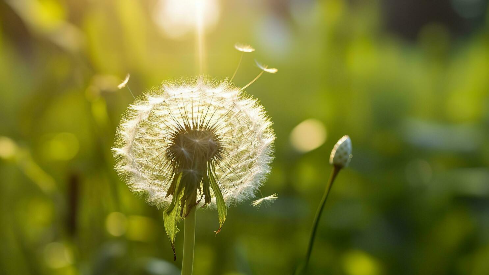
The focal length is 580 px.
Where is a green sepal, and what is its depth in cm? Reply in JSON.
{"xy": [174, 213], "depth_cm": 16.2}
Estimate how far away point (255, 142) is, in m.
0.19
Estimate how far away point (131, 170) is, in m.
0.18
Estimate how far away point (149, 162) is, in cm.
18.3
